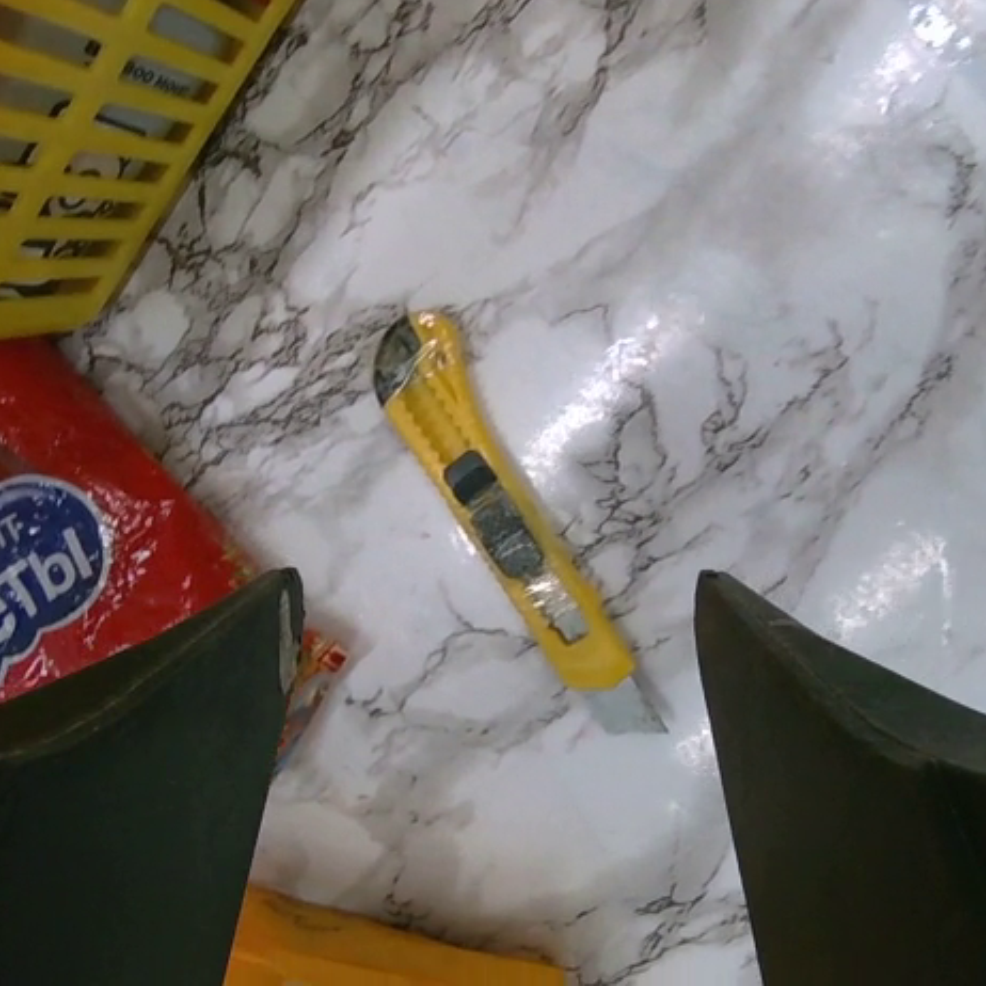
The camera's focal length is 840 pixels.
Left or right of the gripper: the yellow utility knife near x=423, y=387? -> left
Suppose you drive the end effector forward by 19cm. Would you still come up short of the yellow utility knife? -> no
